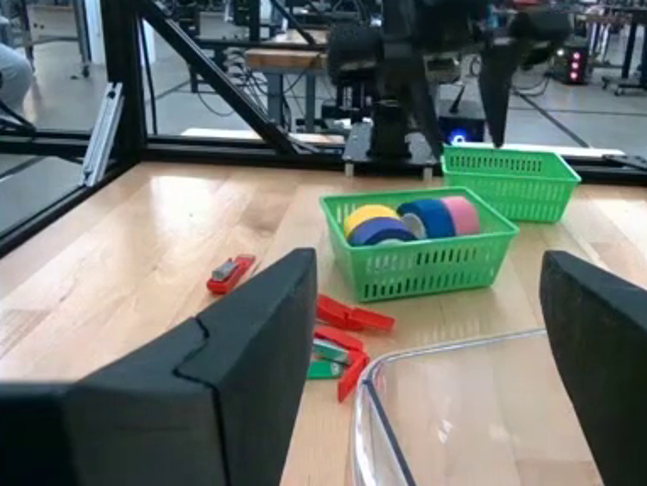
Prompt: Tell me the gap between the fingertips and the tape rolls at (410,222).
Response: 36.7cm.

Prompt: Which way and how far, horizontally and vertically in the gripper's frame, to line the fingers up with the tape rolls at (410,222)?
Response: Right by 1.3cm / down by 14.3cm.

